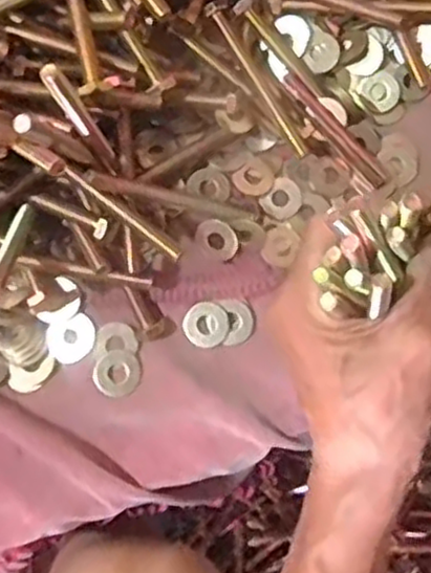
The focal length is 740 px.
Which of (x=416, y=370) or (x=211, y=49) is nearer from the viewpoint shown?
(x=416, y=370)

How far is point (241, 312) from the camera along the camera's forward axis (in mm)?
415

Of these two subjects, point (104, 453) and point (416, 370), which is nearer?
point (416, 370)

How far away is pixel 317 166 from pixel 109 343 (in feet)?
0.512

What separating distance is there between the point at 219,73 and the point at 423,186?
0.138 m

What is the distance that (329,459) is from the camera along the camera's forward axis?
1.135 feet

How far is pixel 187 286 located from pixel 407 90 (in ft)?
0.582

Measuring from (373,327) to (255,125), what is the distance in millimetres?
153

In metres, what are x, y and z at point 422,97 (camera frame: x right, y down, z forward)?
(0.125, -0.114, 0.432)

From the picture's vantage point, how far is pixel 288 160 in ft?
1.409

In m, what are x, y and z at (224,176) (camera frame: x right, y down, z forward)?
(0.005, -0.064, 0.424)

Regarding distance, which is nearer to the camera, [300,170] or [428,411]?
[428,411]

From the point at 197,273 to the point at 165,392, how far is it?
2.59 inches

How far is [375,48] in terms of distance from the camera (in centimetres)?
42.8

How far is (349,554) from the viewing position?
33.7cm

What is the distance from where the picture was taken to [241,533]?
31.28 inches

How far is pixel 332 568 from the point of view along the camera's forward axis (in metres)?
0.335

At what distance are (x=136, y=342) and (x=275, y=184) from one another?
11.9cm

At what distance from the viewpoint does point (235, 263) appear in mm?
418

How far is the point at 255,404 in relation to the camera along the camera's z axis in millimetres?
411

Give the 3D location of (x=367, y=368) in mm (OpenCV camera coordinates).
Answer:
(68, 36, 337)
